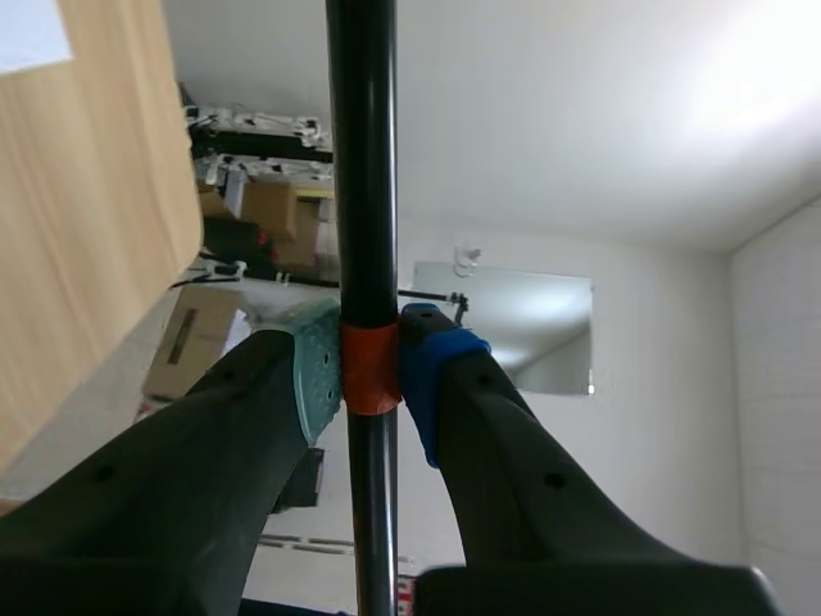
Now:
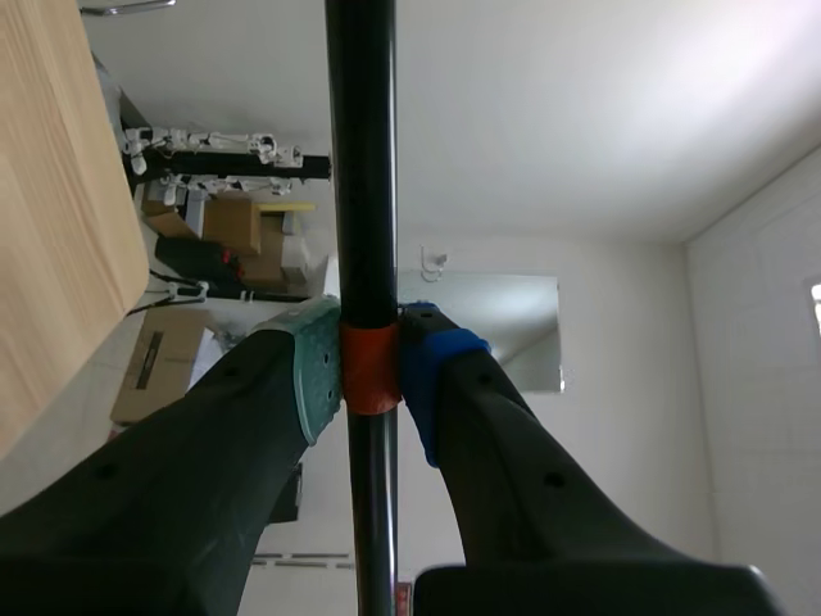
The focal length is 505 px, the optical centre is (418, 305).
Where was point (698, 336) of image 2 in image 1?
[736, 348]
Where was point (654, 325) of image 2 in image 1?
[691, 334]
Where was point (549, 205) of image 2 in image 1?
[590, 205]
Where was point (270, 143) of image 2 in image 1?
[313, 126]
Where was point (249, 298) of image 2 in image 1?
[285, 280]
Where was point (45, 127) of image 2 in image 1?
[115, 76]
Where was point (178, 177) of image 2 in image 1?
[221, 157]
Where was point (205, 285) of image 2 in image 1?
[243, 264]
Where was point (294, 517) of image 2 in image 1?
[313, 503]
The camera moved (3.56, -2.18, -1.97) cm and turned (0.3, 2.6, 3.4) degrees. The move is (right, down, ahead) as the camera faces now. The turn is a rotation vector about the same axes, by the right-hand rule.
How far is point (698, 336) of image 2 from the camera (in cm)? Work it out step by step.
Match in image 1: (736, 348)
Lens distortion: small
With the camera's turn undone = (736, 348) rotated by (-0.3, -2.6, -3.4) degrees = (707, 332)
Shift in x = 707 − 698 = 9 px, too small to triangulate
Depth ≈ 242.7 cm
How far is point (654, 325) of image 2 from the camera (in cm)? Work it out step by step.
Match in image 1: (691, 334)
Lens distortion: small
With the camera's turn undone = (691, 334) rotated by (-0.3, -2.6, -3.4) degrees = (663, 321)
Shift in x = 663 − 654 = 9 px, too small to triangulate
Depth ≈ 249.7 cm
